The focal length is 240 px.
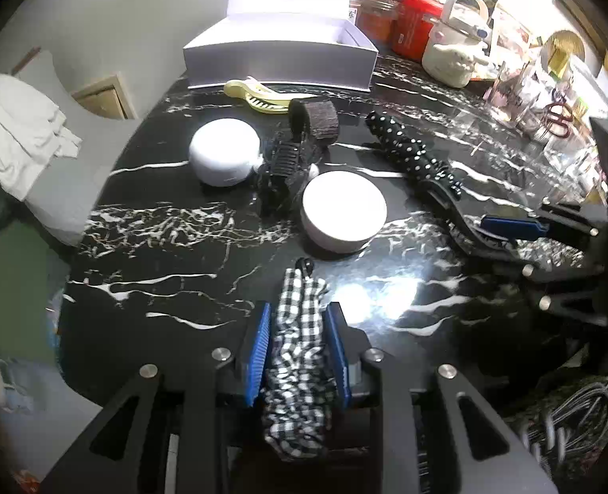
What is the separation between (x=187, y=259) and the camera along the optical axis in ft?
0.46

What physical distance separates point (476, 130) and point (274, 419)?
1.262 ft

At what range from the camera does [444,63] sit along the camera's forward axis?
0.864 feet

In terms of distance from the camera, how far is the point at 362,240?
0.13 m

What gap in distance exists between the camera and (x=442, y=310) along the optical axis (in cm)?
13.7

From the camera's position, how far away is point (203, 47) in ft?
0.60

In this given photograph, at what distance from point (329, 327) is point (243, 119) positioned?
0.20 metres

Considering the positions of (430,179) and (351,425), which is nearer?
(351,425)

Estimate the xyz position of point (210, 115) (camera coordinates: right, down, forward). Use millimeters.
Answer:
(-93, -131, 205)

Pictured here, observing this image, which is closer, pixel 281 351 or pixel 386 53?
pixel 281 351

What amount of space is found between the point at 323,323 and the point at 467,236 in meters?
0.13

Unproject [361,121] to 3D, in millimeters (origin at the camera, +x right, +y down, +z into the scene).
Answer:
(58, -125, 215)

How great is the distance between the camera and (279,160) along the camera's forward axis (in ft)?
0.49

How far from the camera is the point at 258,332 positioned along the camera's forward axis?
94 mm

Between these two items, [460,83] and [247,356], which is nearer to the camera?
[247,356]

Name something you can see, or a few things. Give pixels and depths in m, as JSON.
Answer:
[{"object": "yellow clip", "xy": [259, 94], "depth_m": 0.191}, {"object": "black clip", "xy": [281, 167], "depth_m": 0.147}, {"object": "worktop", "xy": [156, 266], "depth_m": 0.135}, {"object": "checked hair clip", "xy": [297, 354], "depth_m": 0.099}, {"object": "white box", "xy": [281, 60], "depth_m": 0.213}, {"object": "dark roller", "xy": [314, 120], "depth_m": 0.154}]

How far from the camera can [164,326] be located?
4.71 inches

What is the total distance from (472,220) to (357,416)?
17.6cm
